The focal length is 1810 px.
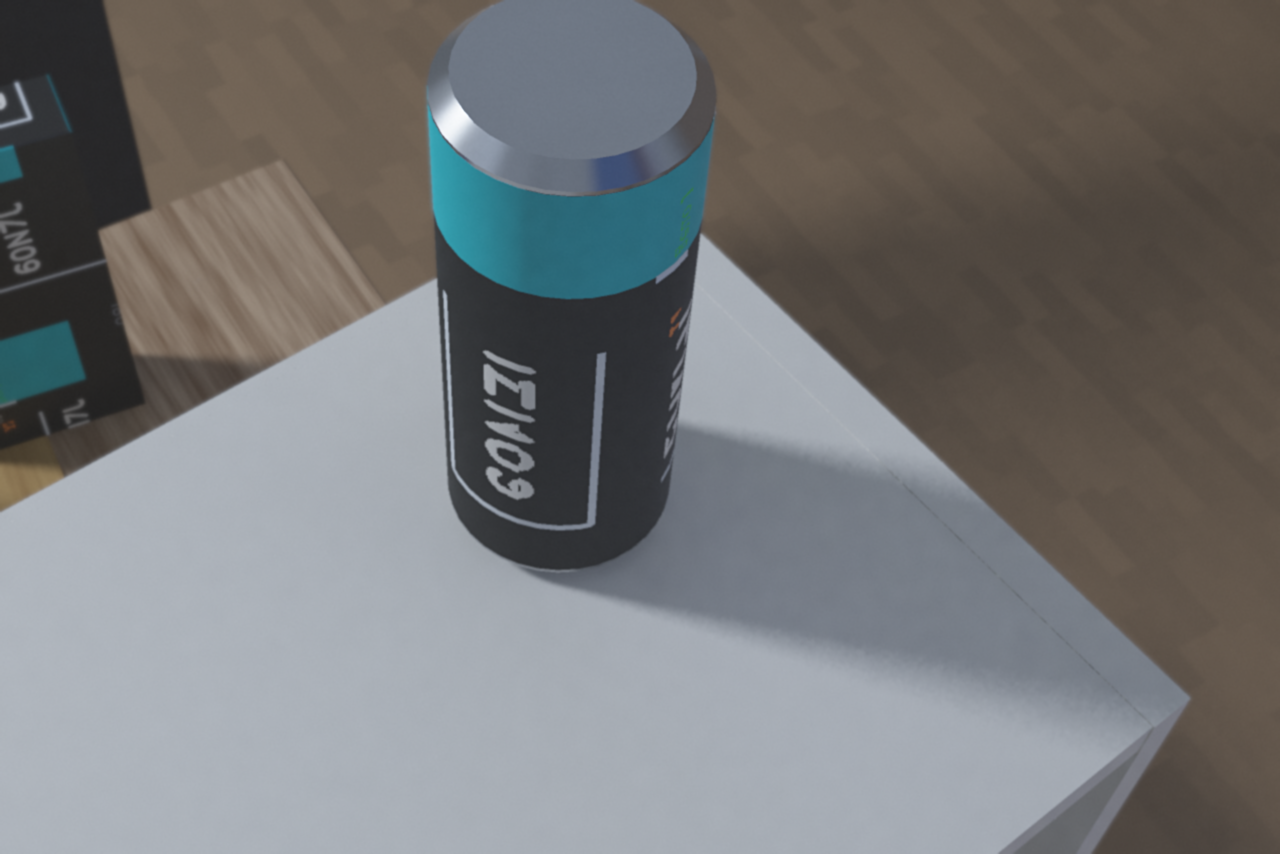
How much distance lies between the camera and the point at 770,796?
15.38 inches

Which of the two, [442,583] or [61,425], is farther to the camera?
[61,425]

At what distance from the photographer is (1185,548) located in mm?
1638

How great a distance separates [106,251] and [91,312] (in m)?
0.139

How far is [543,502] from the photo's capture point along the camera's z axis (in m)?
0.393

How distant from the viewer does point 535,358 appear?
353 mm

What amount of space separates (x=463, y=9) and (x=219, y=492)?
165.7 centimetres

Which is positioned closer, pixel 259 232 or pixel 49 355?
pixel 49 355

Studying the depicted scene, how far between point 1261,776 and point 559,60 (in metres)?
1.341

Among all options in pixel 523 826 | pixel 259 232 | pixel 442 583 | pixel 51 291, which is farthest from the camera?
pixel 259 232

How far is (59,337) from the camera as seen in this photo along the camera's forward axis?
2.789 feet

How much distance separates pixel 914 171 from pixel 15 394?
121.7 cm

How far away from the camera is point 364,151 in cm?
187.4

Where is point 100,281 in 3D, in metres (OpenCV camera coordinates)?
(-0.249, -0.067, 0.834)

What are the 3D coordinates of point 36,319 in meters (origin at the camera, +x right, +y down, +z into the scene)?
(-0.279, -0.050, 0.835)

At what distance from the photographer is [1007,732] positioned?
40.3 cm

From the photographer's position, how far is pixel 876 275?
1.812m
